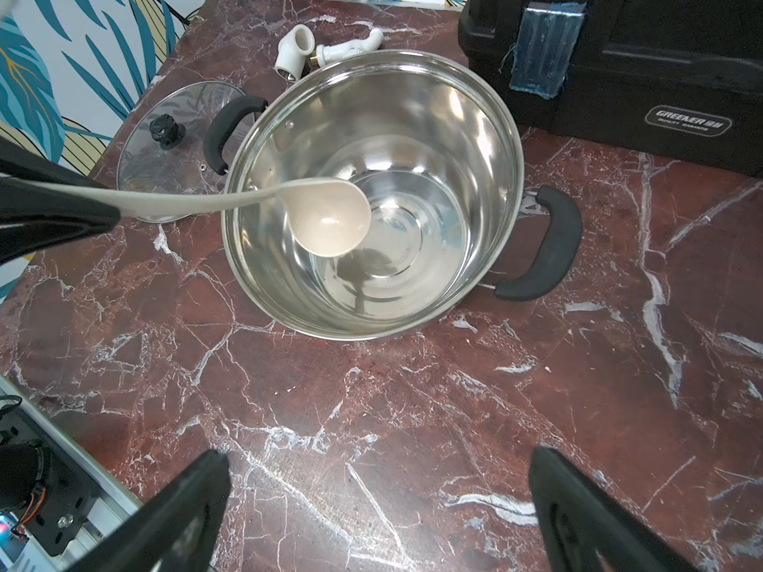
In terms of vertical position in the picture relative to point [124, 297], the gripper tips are further down.
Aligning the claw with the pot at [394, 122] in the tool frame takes 1.8 cm to the right and 7.6 cm up.
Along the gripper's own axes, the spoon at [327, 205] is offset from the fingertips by 4.9 cm to the left, 0.8 cm up and 25.1 cm forward.
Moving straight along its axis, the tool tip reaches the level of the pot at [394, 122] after 31.4 cm.
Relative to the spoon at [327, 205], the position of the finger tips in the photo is lower.
